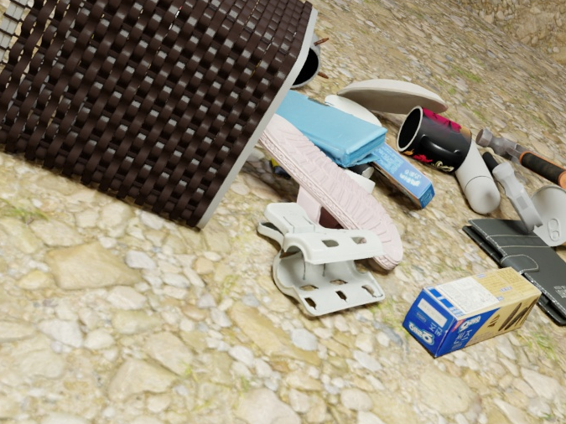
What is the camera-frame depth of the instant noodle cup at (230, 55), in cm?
99.0
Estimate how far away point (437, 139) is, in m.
1.23
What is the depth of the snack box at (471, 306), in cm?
89.7
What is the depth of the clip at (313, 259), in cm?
82.1
